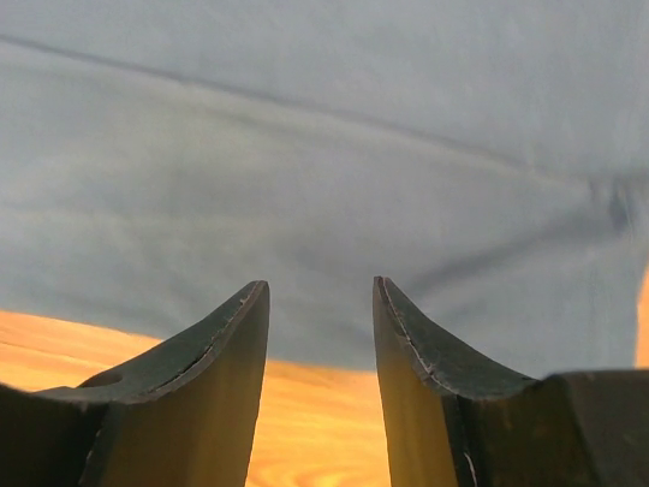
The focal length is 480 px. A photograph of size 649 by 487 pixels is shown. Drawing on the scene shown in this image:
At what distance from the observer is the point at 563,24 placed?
193 mm

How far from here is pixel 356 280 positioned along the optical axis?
8.38 inches

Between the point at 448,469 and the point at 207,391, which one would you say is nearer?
the point at 448,469

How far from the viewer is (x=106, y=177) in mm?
203

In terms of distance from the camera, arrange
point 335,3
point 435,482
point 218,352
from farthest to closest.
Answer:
point 335,3 → point 218,352 → point 435,482

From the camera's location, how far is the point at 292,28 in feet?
0.630

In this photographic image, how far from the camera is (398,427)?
0.088 meters

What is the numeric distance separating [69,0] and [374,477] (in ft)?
0.833

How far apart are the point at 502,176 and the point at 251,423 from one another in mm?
149

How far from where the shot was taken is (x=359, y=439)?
233 mm

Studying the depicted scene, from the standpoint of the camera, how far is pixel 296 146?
0.661ft

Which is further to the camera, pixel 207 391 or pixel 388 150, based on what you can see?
pixel 388 150

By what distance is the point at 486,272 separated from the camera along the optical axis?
0.699 ft

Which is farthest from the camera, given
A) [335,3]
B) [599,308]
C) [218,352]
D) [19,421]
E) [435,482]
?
[599,308]

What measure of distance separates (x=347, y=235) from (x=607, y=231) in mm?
118

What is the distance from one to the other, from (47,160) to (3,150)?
0.019 m

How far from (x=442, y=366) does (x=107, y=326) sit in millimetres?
180

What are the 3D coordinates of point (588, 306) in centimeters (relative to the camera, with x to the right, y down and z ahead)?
(12.3, 2.9, 21.7)

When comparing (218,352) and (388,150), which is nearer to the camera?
(218,352)

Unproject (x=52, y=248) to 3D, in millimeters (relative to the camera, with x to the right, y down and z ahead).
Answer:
(-118, 2, 208)

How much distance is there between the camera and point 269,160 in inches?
7.98

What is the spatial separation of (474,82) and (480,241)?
0.225 feet

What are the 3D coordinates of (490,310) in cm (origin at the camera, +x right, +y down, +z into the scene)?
(7.7, 3.1, 21.7)
